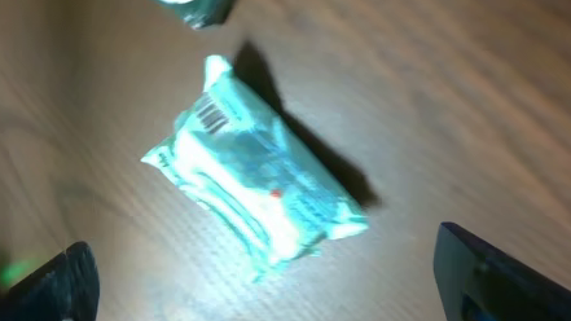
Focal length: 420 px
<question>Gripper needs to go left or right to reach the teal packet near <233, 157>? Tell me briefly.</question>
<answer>Left, as far as I can tell.</answer>
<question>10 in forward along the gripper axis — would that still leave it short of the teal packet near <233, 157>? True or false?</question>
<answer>false</answer>
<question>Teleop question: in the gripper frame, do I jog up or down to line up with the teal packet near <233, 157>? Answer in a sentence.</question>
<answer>Move down.</answer>
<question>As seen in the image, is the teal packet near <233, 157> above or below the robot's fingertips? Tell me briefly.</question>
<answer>In the image, the teal packet near <233, 157> is above the robot's fingertips.</answer>
